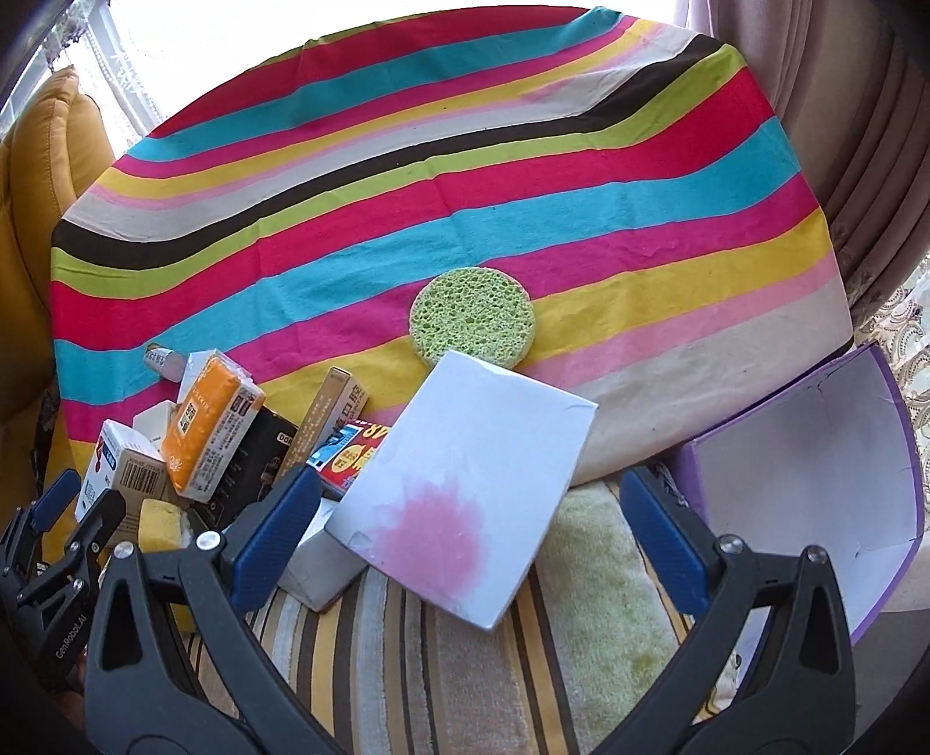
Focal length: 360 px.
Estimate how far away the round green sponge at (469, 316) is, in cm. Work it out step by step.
Physical size ≈ 7.5 cm
Edges: (409, 315), (534, 319)
Size in pixels = √((534 - 409)² + (319 - 315)²) = 125 px
Distance from the camera = focal length × physical size / size in pixels = 360 × 7.5 / 125 = 21.6 cm
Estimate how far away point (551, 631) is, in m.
0.101
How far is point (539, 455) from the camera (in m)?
0.112
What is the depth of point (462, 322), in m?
0.211
